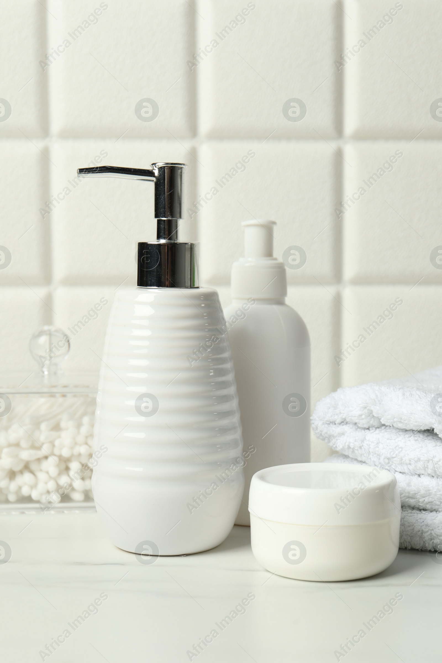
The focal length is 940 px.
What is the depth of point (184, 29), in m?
0.64
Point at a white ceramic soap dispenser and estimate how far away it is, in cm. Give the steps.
Location: (168, 398)
Edges: (161, 163), (171, 554)
Apparent size = √((171 - 161)² + (554 - 163)²) = 391 px
Physical size ≈ 18.2 cm
Distance = focal length × physical size / apparent size = 940 × 18.2 / 391 = 43.8 cm
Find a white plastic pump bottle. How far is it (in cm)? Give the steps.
Location: (266, 360)
Edges: (248, 522), (258, 220)
Apparent size = √((258 - 248)² + (522 - 220)²) = 302 px
Physical size ≈ 15.6 cm
Distance = focal length × physical size / apparent size = 940 × 15.6 / 302 = 48.6 cm
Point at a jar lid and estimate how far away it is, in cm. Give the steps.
Location: (324, 494)
Edges: (250, 493), (398, 494)
Apparent size = √((398 - 250)² + (494 - 493)²) = 148 px
Physical size ≈ 6.5 cm
Distance = focal length × physical size / apparent size = 940 × 6.5 / 148 = 41.3 cm
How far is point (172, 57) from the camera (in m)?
0.64
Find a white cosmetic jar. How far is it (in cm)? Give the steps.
Location: (324, 520)
Edges: (251, 517), (399, 522)
Apparent size = √((399 - 251)² + (522 - 517)²) = 148 px
Physical size ≈ 6.5 cm
Distance = focal length × physical size / apparent size = 940 × 6.5 / 148 = 41.3 cm
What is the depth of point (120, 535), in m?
0.44
